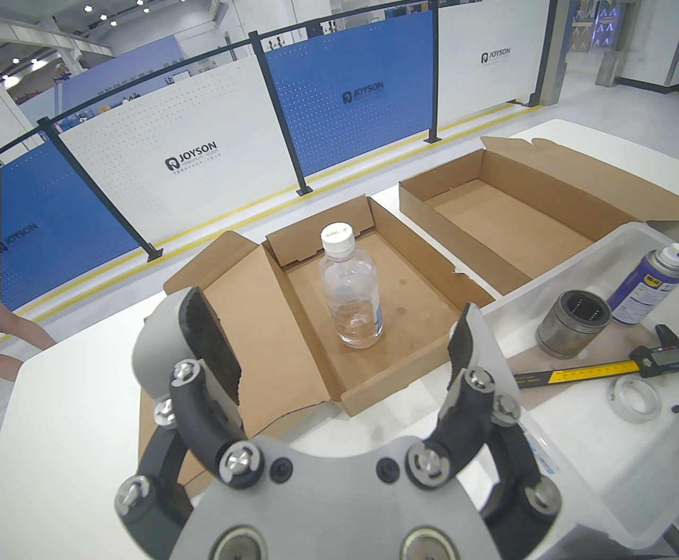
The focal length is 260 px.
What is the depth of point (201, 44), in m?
2.15
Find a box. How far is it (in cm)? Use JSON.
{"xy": [414, 298], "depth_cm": 39.0}
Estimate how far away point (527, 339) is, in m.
0.32
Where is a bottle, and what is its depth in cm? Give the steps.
Location: (351, 298)
Opposite edges: (322, 291), (378, 280)
Span in the image = sqrt((378 - 322)**2 + (291 - 280)**2) = 57 px
True span ~ 6.1 cm
Depth = focal length * true span / span in the image = 260 * 6.1 / 57 = 27.8 cm
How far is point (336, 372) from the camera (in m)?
0.34
